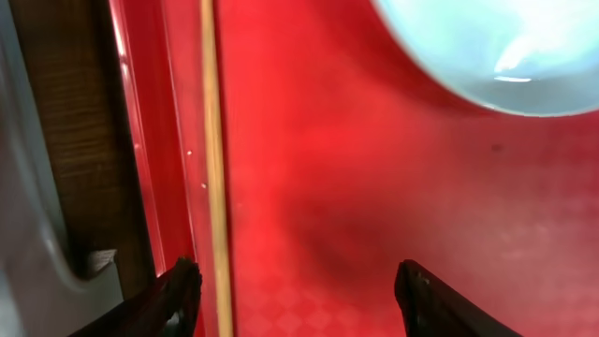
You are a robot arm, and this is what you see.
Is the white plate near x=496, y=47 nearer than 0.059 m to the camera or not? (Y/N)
N
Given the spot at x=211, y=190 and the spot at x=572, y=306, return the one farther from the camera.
the spot at x=572, y=306
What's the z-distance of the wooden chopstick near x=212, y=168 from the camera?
0.143 m
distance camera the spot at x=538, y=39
0.139 m
